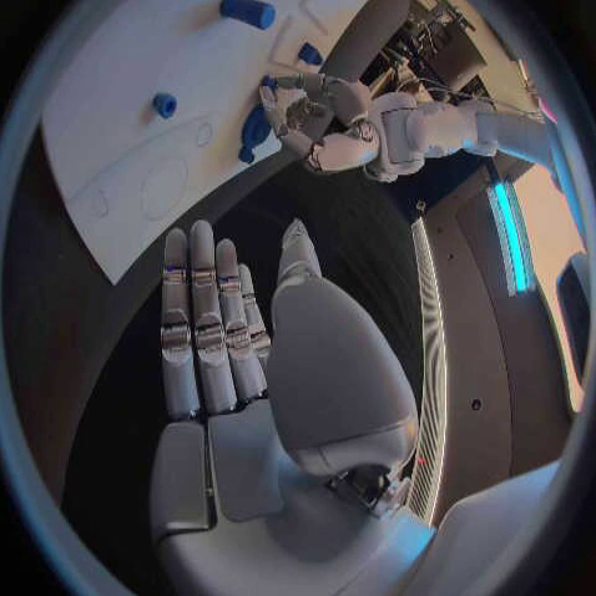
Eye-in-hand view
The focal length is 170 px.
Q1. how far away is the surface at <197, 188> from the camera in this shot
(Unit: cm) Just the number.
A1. 18.4

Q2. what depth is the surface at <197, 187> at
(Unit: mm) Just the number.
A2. 182

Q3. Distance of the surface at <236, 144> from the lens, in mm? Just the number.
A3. 193

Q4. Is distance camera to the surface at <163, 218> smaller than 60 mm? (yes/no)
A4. no

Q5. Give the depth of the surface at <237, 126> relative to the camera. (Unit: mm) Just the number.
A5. 168

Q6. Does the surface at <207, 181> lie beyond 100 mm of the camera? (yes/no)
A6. yes

